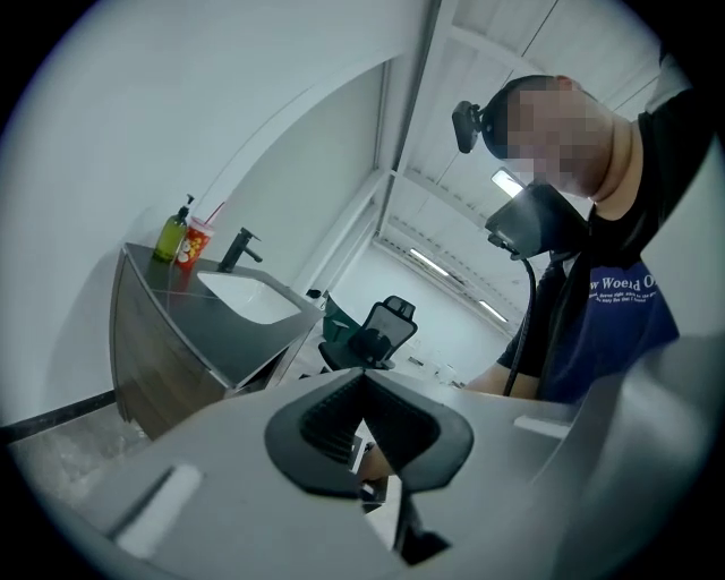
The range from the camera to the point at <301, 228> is 1.4 m.
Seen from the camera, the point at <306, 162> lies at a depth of 0.9 m.
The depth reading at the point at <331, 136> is 1.0 m.
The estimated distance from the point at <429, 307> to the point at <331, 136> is 4.6 m.
